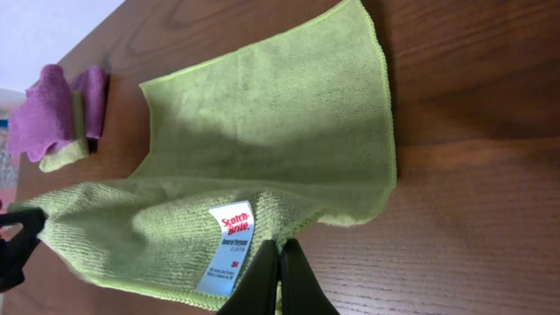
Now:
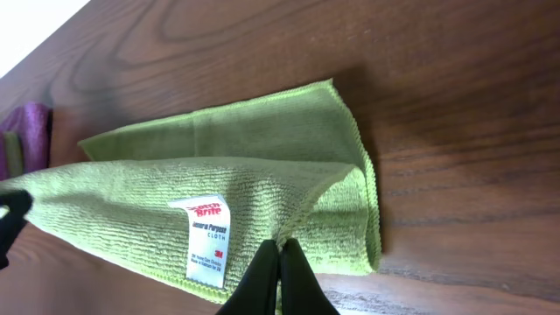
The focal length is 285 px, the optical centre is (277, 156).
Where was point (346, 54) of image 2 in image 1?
out of view
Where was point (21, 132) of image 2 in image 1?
[84, 91]
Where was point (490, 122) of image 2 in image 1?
[484, 12]
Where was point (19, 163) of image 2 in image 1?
[81, 118]
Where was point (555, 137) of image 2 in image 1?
[535, 14]
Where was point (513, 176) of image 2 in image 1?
[501, 50]
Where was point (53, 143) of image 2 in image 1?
[110, 101]
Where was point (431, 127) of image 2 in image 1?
[436, 25]
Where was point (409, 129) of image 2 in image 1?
[419, 31]
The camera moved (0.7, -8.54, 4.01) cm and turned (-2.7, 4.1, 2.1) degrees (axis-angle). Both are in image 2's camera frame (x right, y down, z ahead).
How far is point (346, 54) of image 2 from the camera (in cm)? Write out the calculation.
In image 1: out of view, so can't triangulate
Depth by eye ~ 18.2 cm
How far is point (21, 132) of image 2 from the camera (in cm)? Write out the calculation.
In image 1: (84, 91)
Lens distortion: small
Without the rotation = (84, 91) rotated by (2.7, -4.1, -2.1) degrees = (47, 81)
Parallax in y = 81 - 132 = -51 px
Pixels from centre = 81 - 156 = -75 px
Depth = (focal length * move down - pixels from centre * move ahead) / parallax = (285 * (-8.54) - (-75) * 4.01) / (-51) = (-2433.9 - (-300.75)) / (-51) = -2133.15 / (-51) = 41.8 cm
